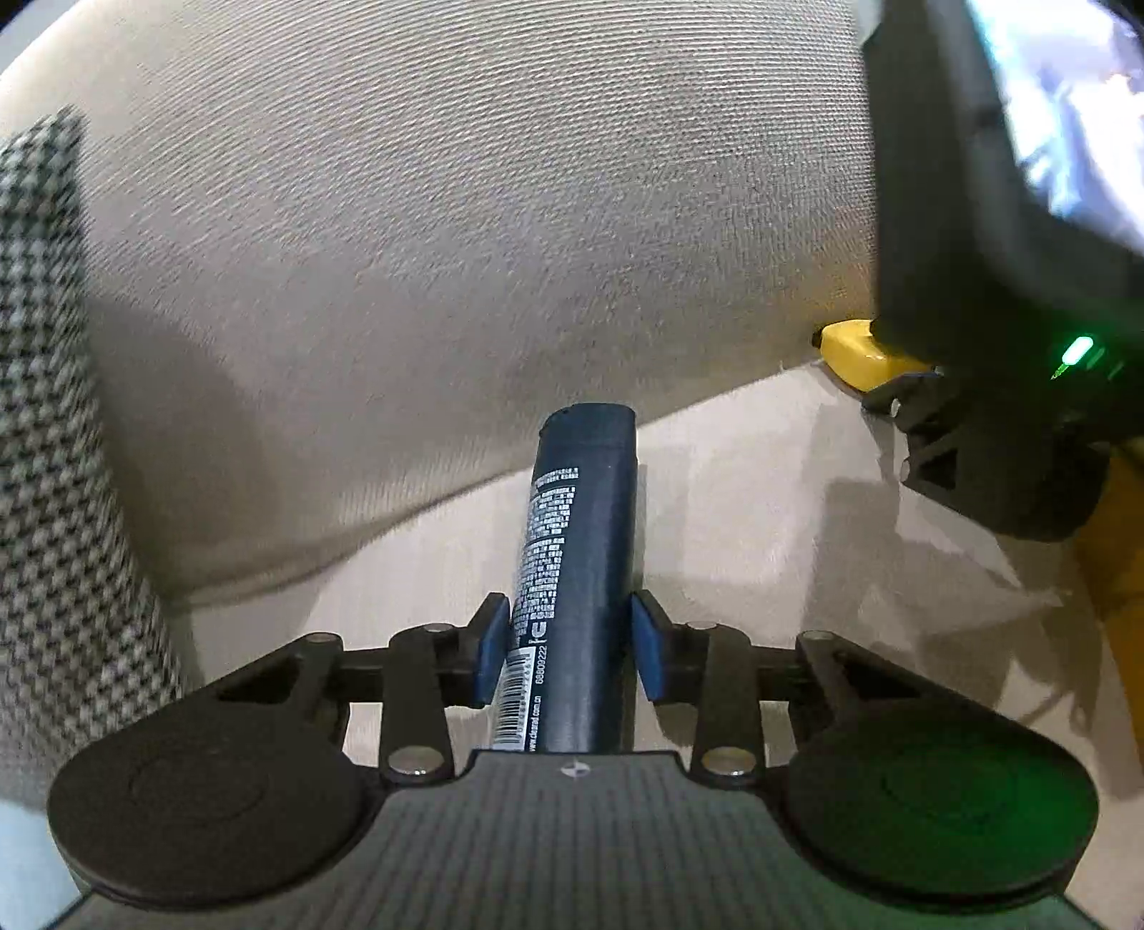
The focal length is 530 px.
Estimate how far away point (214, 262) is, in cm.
12.9
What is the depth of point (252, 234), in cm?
12.9
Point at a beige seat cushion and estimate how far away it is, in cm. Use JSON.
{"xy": [751, 501], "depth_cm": 18.1}
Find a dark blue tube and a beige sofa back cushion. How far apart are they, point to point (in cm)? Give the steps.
Dark blue tube: at (583, 543), depth ≈ 14.3 cm
Beige sofa back cushion: at (465, 214), depth ≈ 14.8 cm
Offset in the image plane ≈ 10.5 cm
Depth offset = 14.8 − 14.3 = 0.5 cm
Distance = √(offset in the image plane² + depth offset²) = √(10.5² + 0.5²) = 10.5 cm
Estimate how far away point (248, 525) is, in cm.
18.4
